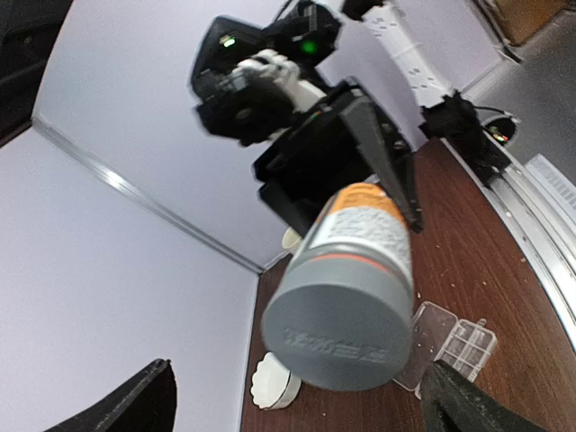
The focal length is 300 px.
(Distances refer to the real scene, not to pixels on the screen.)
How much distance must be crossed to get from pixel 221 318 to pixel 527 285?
2.513ft

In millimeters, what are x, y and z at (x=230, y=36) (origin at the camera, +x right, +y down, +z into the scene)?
(-52, -150, 206)

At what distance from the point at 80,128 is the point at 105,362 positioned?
67.7 centimetres

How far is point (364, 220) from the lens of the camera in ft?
0.398

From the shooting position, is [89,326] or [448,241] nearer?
[448,241]

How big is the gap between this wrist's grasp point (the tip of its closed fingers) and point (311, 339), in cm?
1.6

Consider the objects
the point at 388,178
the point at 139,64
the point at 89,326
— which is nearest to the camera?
the point at 388,178

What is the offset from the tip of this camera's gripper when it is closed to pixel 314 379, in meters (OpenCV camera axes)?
(0.006, 0.004, 0.009)

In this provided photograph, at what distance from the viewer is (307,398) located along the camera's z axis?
1.736 ft

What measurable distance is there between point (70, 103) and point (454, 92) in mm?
983

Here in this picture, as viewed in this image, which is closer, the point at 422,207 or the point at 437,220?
the point at 437,220

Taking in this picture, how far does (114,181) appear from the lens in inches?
32.81

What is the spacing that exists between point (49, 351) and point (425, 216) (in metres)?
0.837

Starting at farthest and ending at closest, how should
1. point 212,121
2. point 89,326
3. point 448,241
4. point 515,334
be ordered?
point 89,326 > point 448,241 > point 515,334 > point 212,121

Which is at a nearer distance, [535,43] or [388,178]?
[388,178]

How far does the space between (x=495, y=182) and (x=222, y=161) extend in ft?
2.200

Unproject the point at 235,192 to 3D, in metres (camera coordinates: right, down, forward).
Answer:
(-0.180, -0.097, 0.879)

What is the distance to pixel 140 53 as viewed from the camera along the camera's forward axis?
0.610 metres

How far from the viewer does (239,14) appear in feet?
1.844

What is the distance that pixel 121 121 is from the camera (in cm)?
72.9

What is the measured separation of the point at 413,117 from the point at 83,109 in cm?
93.0

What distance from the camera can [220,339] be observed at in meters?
0.793

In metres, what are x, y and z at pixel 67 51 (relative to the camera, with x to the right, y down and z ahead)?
(-0.634, -0.480, 0.580)

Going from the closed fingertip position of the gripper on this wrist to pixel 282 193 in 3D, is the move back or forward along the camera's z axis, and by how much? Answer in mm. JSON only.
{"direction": "forward", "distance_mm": 105}

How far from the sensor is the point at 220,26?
8.11 inches

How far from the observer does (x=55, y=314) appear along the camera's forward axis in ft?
1.691

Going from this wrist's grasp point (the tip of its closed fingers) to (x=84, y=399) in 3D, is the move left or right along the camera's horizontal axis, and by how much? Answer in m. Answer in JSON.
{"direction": "left", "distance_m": 0.446}
